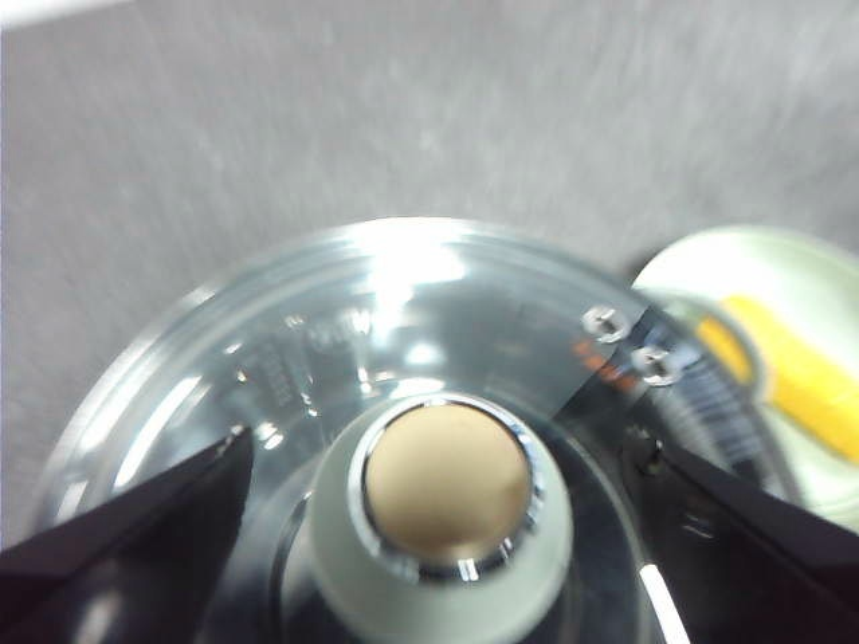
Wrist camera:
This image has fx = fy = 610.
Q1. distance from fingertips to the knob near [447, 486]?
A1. 1.3 centimeters.

